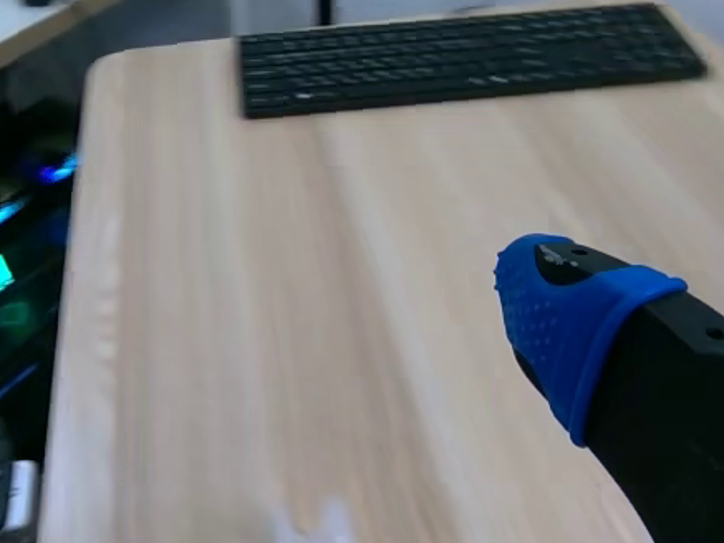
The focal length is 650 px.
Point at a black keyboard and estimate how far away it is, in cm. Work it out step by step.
Location: (468, 57)
Opposite edges: (239, 77), (685, 36)
Size in pixels = sqrt((685 - 239)^2 + (77 - 36)^2) = 448 px
Physical size: about 40.8 cm
Depth = focal length * physical size / size in pixels = 650 * 40.8 / 448 = 59.2 cm
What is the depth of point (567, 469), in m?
0.33
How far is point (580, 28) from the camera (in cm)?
60.1
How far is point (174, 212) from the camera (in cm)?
47.5
